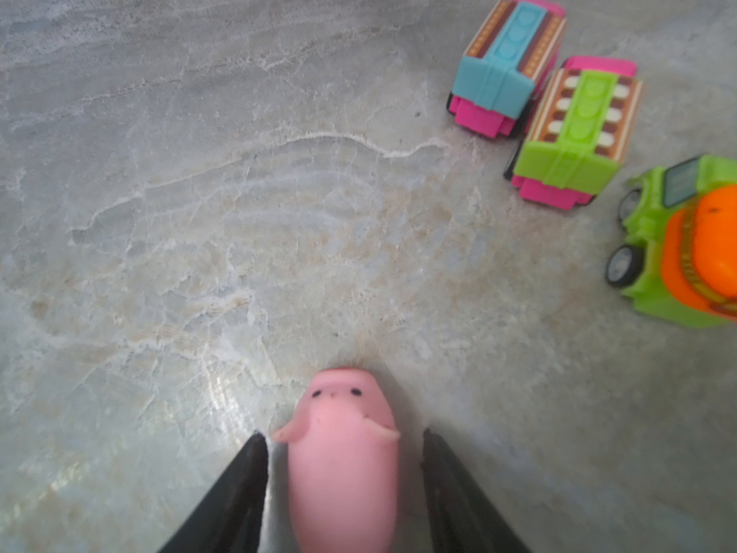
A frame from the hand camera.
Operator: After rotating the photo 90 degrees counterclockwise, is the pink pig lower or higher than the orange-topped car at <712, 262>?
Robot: lower
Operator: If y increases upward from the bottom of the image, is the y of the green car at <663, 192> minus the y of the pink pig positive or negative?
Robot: positive
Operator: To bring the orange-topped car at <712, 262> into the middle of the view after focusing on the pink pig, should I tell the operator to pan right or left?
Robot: right
